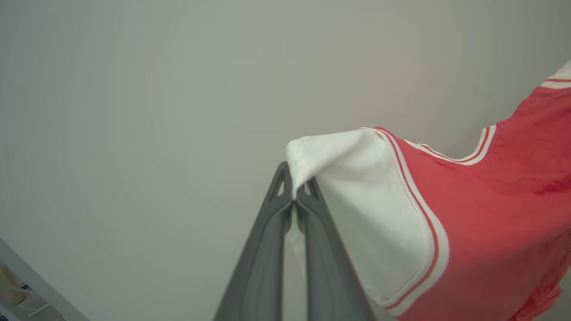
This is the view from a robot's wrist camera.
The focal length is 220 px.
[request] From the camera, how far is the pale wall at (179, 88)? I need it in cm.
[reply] 29.8 cm
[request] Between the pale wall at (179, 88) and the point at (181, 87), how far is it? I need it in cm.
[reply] 0.4 cm
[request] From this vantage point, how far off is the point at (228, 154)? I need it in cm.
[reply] 32.8 cm
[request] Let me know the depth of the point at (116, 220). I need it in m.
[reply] 0.327 m
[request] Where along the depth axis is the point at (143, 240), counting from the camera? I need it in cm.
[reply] 34.3 cm
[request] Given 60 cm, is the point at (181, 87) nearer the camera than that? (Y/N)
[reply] Y
